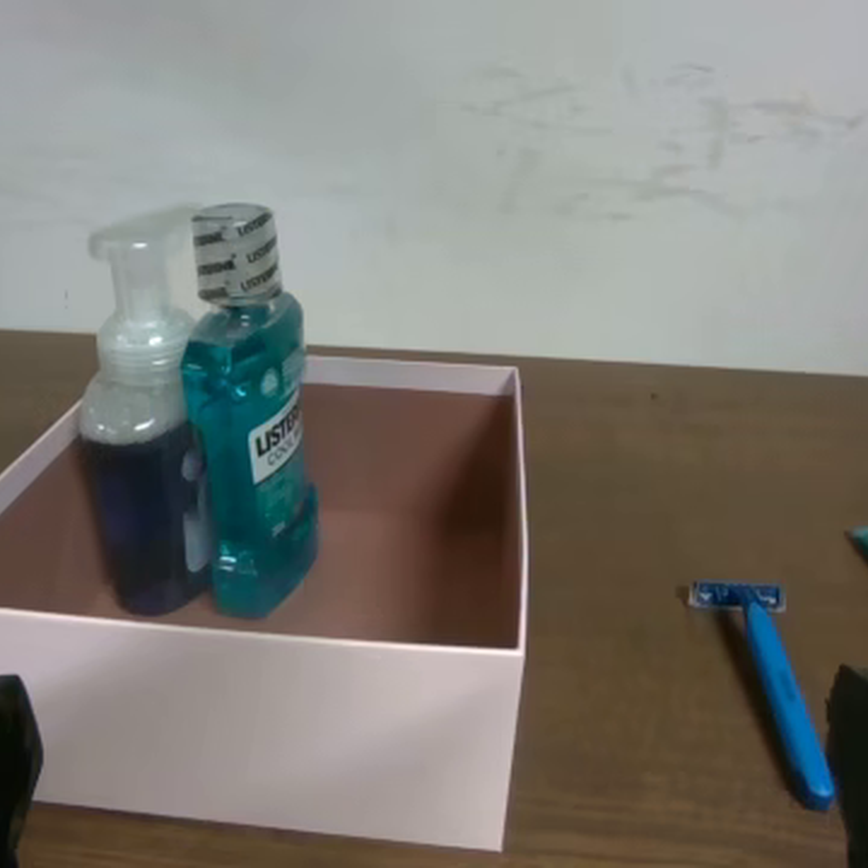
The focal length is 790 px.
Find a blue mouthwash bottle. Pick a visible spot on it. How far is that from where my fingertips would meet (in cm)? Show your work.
Where the fingertips would meet: at (410, 719), depth ≈ 9.5 cm
Blue mouthwash bottle: at (244, 353), depth ≈ 30.0 cm
Ahead = object depth - fingertip depth = 30.0 - 9.5 = 20.5 cm
Right of the fingertips ≈ -6.4 cm
Down from the fingertips ≈ -6.5 cm
Distance = √(ahead² + right² + down²) = √(20.5² + (-6.4)² + (-6.5)²) = 22.4 cm
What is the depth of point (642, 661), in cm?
33.8
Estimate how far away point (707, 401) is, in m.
0.564
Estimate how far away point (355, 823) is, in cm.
25.7
